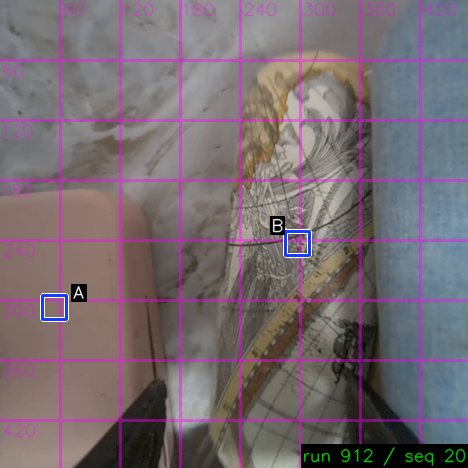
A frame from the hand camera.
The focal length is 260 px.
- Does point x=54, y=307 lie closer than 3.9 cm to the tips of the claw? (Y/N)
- N
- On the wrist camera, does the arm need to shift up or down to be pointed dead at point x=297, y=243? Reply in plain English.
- I'd say up.
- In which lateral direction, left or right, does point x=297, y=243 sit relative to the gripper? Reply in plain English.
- Right, judging by the image.
